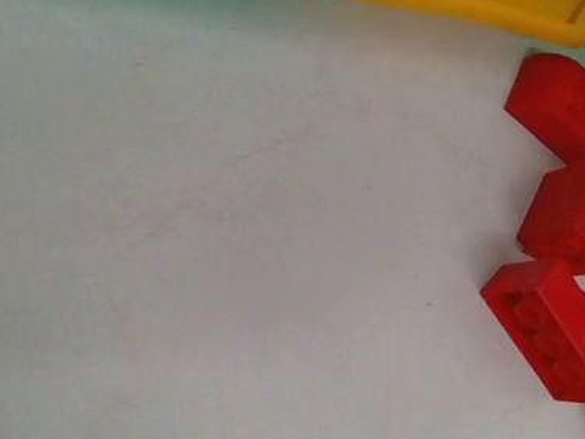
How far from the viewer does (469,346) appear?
0.827ft

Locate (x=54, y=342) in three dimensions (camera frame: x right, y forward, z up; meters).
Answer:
(-0.072, 0.185, -0.037)

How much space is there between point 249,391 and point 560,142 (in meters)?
0.182

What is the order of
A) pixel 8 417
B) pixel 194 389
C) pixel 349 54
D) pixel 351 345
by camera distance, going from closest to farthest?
pixel 8 417 < pixel 194 389 < pixel 351 345 < pixel 349 54

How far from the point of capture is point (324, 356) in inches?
8.78

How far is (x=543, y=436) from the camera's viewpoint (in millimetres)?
261

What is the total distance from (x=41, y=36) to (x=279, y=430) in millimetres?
151

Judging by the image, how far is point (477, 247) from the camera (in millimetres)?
262

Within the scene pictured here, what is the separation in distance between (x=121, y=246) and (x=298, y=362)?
73mm

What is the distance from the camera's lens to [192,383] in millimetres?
201

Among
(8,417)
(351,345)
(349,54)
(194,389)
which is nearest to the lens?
(8,417)

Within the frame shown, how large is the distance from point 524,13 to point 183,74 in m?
0.136

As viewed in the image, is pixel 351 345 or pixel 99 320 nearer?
pixel 99 320

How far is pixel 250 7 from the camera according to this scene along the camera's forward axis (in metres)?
0.236

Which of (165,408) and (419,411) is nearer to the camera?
(165,408)

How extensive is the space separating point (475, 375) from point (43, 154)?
184 mm

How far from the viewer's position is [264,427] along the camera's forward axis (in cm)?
20.9

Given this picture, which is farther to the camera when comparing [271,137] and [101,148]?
[271,137]

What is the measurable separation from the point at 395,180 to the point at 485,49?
0.083 metres

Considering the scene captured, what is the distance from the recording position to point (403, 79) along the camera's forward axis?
0.856 feet

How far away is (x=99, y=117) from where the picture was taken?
0.668 ft

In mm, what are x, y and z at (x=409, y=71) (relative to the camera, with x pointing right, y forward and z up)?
(49, 263, 61)

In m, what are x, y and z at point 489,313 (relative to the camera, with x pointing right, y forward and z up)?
(0.084, 0.259, -0.040)
